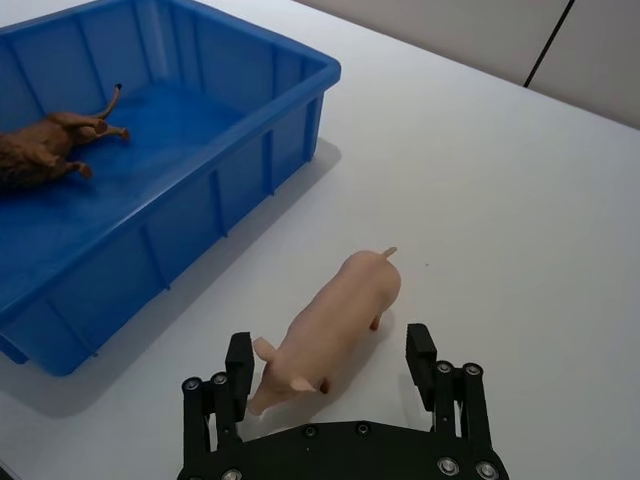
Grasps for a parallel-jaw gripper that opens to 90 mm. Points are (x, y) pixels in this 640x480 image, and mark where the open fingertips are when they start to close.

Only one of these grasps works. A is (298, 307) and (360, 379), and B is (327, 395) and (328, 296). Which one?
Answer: A

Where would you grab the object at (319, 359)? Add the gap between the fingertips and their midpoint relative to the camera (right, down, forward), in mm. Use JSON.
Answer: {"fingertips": [[288, 310], [371, 377]], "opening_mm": 50, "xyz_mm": [5, 48, 186]}

